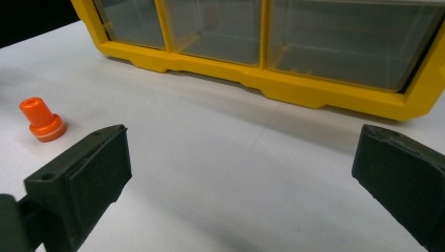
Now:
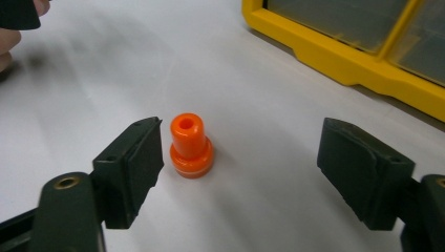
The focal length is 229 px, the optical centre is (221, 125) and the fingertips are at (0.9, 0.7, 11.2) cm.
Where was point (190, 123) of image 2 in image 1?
[33, 100]
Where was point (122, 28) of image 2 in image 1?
[2, 75]
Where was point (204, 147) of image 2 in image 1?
[52, 118]
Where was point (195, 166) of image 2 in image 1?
[46, 130]
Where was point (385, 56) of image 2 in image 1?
[171, 49]
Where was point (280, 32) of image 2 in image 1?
[119, 51]
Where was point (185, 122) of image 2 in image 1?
[30, 101]
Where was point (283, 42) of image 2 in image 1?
[124, 58]
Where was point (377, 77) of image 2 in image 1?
[170, 61]
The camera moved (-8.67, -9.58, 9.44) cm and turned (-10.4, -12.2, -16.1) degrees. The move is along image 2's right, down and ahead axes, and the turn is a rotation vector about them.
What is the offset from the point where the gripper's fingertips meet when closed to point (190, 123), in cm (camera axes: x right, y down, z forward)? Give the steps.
In image 1: (33, 100)
Lens distortion: small
Without the rotation = (33, 100) rotated by (10.4, 12.2, 16.1) degrees = (114, 22)
Shift in y = 22 - 123 = -101 px
Pixels from centre = 22 - 125 = -103 px
Depth = (focal length × move down - pixels from centre × move ahead) / shift = (229 × (-9.58) - (-103) × 9.44) / (-101) = (-2193.82 - (-972.32)) / (-101) = -1221.5 / (-101) = 12.1 cm
Right of the camera = (x - centre x) × depth / focal length = (190 - 221) × 12.1 / 229 = -1.6 cm
Down from the camera = (y - centre y) × depth / focal length = (123 - 125) × 12.1 / 229 = -0.1 cm
From the fingertips = (right, down, depth) - fingertips = (-1.6, -0.1, 12.1) - (0.9, 0.7, 11.2) = (-2.5, -0.8, 0.9) cm
Is that point where the fingertips would close? maybe
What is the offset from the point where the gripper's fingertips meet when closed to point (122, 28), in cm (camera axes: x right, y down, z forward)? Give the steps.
In image 1: (2, 75)
Lens distortion: small
Without the rotation = (2, 75) rotated by (10.4, 12.2, 16.1) degrees = (93, -8)
Shift in y = -8 - 28 = -36 px
Pixels from centre = -8 - 125 = -133 px
Depth = (focal length × move down - pixels from centre × move ahead) / shift = (229 × (-9.58) - (-133) × 9.44) / (-36) = (-2193.82 - (-1255.52)) / (-36) = -938.3 / (-36) = 26.1 cm
Right of the camera ≈ -11.4 cm
Down from the camera ≈ -11.1 cm
From the fingertips = (right, down, depth) - fingertips = (-11.4, -11.1, 26.1) - (0.9, 0.7, 11.2) = (-12.3, -11.8, 14.9) cm
Is that point where the fingertips would close? no
